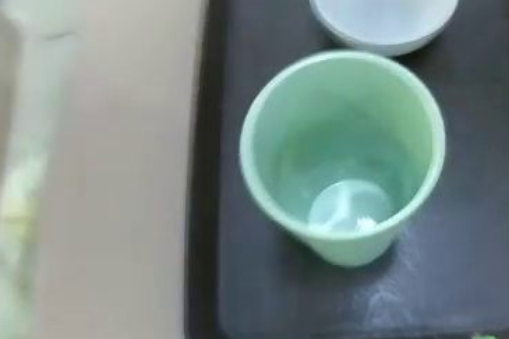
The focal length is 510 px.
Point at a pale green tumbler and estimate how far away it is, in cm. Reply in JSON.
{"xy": [342, 151], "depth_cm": 32.4}
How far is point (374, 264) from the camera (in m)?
0.357
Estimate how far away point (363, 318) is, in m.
0.345
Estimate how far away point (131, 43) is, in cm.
44.7
